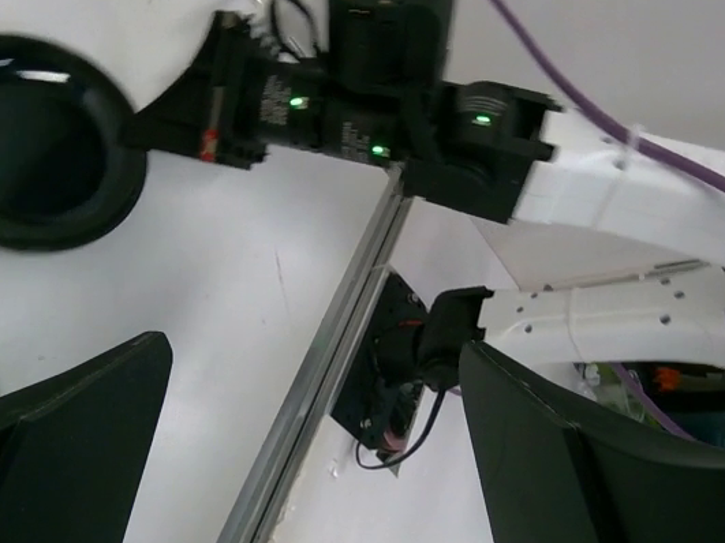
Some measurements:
### From this vantage point, how far off is the black plate at [19, 139]? Measure in millimetres.
Around 359 millimeters.

### Which one is farther, camera-wise: point [175, 456] or point [284, 400]?
Point [284, 400] is further away.

### Can you see whether point [30, 538] or point [482, 67] is farther from the camera?
It would be point [482, 67].

### Please estimate how far point [30, 538] lies from the black plate at [19, 139]. Measure in millimetres.
Just about 360 millimeters.

### how far between point [482, 67] and point [485, 197]
Measure in millimetres.
Looks like 350 millimeters.

### What distance is point [209, 103] from the camera at? Measure in millimetres.
Point [209, 103] sits about 350 millimeters away.

### Estimate the distance that separates point [251, 124] and point [209, 103]. Measure in millimetres.
That's roughly 30 millimeters.

### Would point [485, 197] be more than 500 millimeters from the camera in this shot? (Y/N)
N

